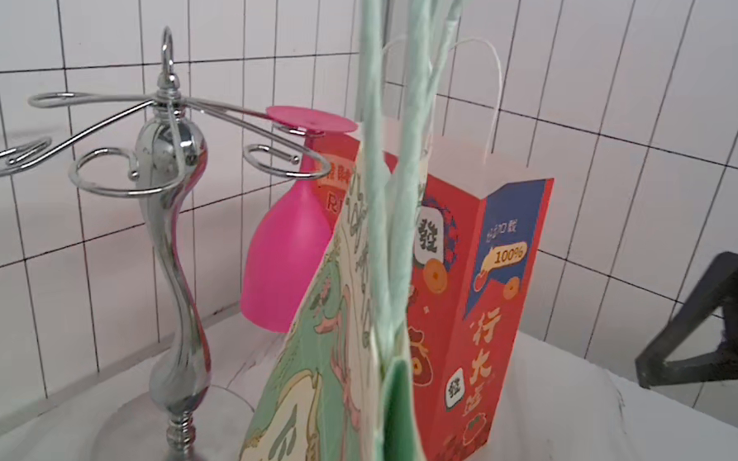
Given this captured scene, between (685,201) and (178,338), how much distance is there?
1.860 feet

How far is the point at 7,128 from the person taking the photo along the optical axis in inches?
18.15

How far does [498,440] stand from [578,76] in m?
0.41

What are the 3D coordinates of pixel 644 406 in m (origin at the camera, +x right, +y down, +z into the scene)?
(0.315, 0.190, 0.644)

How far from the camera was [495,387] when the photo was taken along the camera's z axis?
51.9cm

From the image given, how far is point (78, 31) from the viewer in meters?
0.49

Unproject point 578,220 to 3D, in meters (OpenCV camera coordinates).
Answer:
(0.268, -0.010, 0.725)

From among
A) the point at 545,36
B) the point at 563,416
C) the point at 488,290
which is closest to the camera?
the point at 488,290

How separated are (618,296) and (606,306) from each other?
21mm

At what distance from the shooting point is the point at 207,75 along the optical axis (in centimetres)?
61.3

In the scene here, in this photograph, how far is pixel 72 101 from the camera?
48.4 cm

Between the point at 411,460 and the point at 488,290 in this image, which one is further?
the point at 488,290

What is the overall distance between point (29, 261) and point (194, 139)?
0.24 m

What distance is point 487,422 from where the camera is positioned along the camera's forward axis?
537 millimetres

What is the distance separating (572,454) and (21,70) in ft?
1.98

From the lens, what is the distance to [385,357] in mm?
98

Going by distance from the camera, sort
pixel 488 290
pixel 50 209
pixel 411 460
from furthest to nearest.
pixel 50 209, pixel 488 290, pixel 411 460

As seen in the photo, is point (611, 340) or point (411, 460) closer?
point (411, 460)

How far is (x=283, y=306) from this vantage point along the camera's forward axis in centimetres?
46.0

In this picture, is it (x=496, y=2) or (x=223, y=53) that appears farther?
(x=496, y=2)

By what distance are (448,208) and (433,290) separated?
0.06 m

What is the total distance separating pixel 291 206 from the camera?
45.2 centimetres

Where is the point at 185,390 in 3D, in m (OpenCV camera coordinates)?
(-0.150, 0.123, 0.447)
